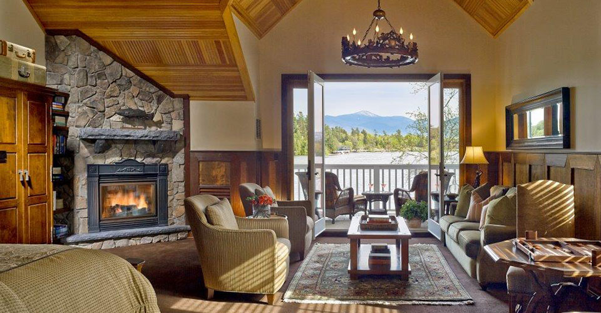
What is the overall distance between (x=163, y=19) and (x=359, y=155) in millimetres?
6661

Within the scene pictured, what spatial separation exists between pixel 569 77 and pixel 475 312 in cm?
253

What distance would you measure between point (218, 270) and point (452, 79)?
15.8ft

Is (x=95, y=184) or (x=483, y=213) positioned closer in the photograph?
(x=483, y=213)

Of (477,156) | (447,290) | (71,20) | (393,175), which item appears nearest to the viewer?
(447,290)

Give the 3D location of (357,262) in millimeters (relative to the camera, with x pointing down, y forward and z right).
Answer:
(1029, 4559, 549)

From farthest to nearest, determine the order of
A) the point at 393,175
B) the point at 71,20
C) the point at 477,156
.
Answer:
1. the point at 393,175
2. the point at 477,156
3. the point at 71,20

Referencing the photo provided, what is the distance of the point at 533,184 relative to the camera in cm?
390

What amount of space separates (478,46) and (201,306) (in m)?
5.53

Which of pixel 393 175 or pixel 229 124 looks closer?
pixel 229 124

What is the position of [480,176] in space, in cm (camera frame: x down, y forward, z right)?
(29, 699, 268)

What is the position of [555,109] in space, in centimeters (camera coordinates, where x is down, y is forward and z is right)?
(-49, 489, 265)

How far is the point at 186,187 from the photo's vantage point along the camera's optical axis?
686 centimetres

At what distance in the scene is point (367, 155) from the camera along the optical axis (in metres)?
11.0

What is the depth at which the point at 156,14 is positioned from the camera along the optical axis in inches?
202

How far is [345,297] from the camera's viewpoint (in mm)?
4074

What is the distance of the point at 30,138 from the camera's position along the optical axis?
4820mm

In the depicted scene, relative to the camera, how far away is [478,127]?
7094 mm

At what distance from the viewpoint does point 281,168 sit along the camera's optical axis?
730cm

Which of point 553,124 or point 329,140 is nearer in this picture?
point 553,124

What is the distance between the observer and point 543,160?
5.14 meters

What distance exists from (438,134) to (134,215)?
441cm

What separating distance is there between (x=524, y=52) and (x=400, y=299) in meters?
3.69
